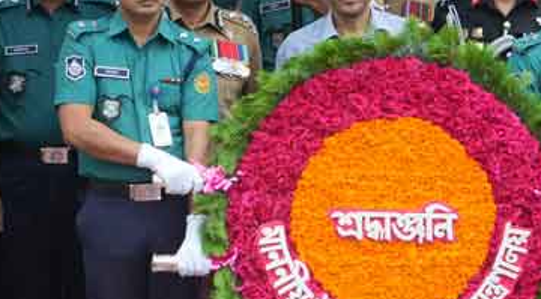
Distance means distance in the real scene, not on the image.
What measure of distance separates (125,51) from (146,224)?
0.64m

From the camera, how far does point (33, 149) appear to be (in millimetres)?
7982

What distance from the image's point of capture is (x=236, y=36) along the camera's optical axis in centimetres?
779

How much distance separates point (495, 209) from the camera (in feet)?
21.0

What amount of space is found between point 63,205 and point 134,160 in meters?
1.32

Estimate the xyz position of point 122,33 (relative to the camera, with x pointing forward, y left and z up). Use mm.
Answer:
(7136, 542, 424)

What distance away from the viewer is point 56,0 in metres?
8.19

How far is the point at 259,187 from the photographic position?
21.0ft

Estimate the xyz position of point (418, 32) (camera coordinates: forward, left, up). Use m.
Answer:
(6.46, -0.49, 0.39)

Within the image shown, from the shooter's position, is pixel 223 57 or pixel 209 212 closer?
pixel 209 212

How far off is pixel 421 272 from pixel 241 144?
0.73 meters

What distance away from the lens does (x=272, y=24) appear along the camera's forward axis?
339 inches

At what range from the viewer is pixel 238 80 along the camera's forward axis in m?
7.69

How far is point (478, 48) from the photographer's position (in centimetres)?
644

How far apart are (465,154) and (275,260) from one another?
71 centimetres

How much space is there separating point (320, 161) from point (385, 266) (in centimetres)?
40

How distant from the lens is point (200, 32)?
303 inches

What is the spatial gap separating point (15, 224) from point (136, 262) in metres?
1.16

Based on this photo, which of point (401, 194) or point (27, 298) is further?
point (27, 298)

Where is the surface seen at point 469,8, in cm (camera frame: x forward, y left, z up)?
(784, -80, 57)
